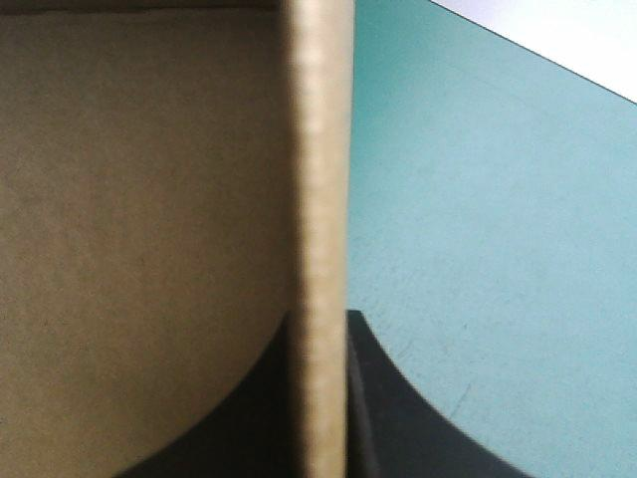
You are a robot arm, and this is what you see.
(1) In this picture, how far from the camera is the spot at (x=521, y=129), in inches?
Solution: about 16.6in
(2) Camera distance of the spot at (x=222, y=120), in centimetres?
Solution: about 17.9cm
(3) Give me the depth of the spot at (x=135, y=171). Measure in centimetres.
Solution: about 18.4cm
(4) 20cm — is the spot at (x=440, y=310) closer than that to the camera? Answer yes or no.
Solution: no
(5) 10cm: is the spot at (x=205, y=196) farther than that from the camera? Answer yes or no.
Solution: yes
